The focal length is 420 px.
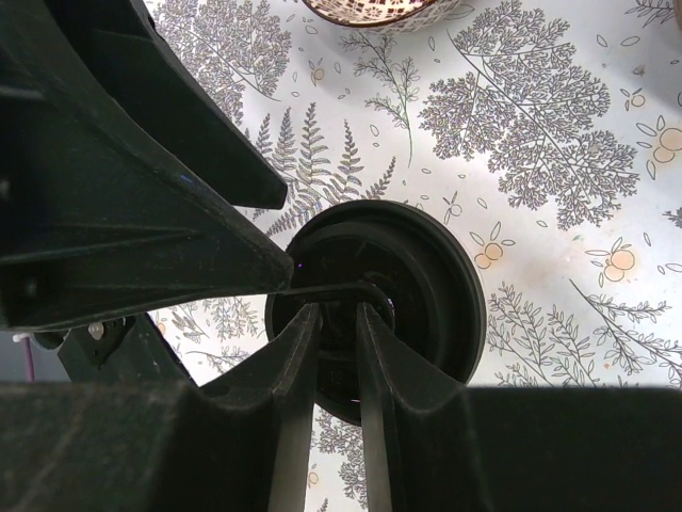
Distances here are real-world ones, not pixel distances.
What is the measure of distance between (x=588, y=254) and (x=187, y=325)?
0.287 meters

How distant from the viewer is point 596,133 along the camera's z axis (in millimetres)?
209

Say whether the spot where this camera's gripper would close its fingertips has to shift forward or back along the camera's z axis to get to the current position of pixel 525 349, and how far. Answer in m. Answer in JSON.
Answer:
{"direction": "forward", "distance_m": 0.076}

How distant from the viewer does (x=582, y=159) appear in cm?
21.2

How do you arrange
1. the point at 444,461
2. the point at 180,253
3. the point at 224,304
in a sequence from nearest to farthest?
the point at 444,461 → the point at 180,253 → the point at 224,304

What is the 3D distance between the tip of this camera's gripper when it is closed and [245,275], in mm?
37

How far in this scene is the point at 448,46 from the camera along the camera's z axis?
0.242m

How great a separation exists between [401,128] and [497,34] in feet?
0.235

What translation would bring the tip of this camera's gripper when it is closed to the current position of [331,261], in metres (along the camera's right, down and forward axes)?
(-0.002, -0.019, 0.007)

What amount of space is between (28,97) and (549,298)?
0.226 m

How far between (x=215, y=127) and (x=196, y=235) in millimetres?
63

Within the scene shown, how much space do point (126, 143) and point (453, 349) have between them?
0.381 feet

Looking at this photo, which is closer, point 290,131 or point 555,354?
point 555,354

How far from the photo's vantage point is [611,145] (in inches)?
8.11

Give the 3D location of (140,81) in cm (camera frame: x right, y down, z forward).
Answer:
(-7.2, -6.4, 14.9)

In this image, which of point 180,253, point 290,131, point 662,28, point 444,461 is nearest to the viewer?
point 444,461

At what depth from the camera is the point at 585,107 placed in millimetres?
211

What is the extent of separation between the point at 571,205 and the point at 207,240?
0.605ft

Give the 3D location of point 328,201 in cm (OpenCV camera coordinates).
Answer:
(-0.8, -4.0, 27.9)

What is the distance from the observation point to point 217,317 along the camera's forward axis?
12.74 inches

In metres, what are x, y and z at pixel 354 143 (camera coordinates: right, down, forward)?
(0.008, -0.075, 0.270)

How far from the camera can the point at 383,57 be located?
0.260 metres

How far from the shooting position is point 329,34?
0.277 metres

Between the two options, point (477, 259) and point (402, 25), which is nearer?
point (402, 25)

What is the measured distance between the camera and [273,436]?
66 millimetres

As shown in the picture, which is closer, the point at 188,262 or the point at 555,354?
the point at 188,262

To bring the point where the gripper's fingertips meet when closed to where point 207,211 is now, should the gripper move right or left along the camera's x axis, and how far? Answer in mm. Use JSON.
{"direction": "left", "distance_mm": 36}
